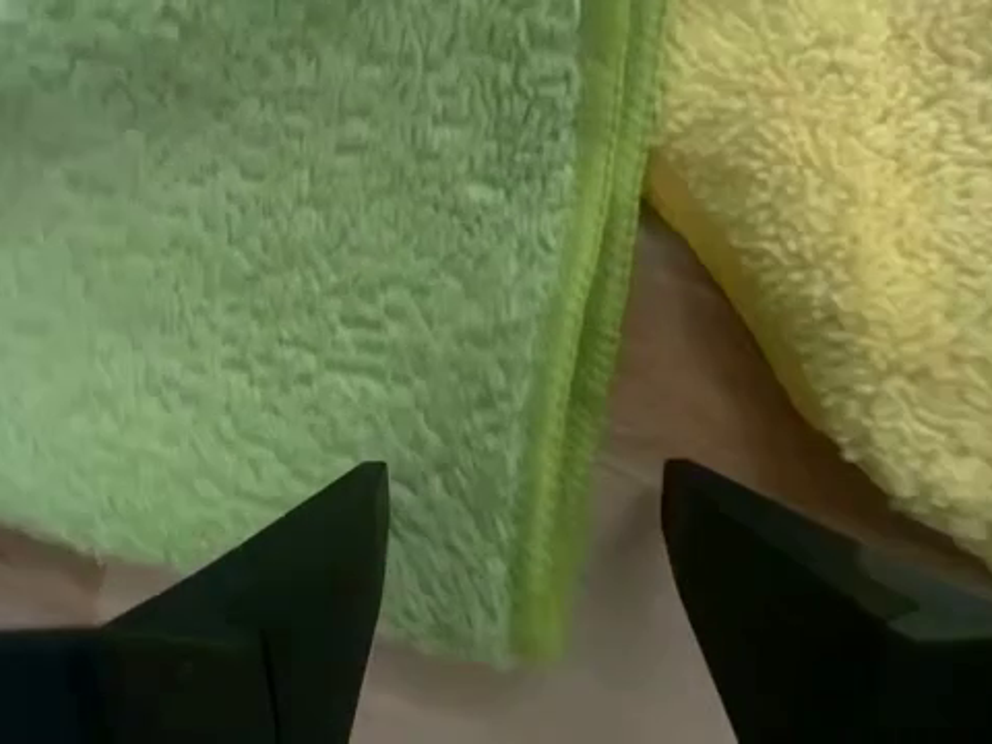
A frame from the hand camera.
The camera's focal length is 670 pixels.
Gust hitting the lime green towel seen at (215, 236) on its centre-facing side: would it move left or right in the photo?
left

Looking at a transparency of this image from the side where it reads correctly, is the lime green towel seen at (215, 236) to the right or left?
left

